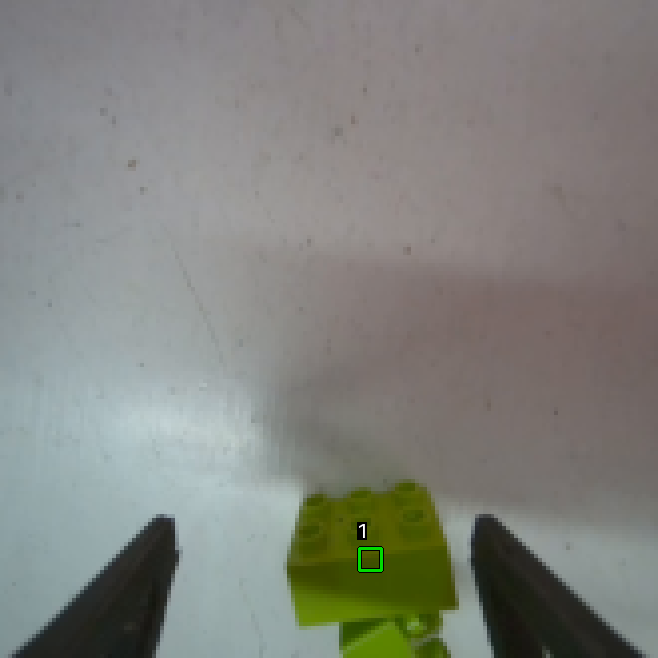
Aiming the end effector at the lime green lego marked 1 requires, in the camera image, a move down.
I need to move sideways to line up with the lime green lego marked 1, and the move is 1.6 centimeters right.
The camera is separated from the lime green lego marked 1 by 10.6 centimeters.
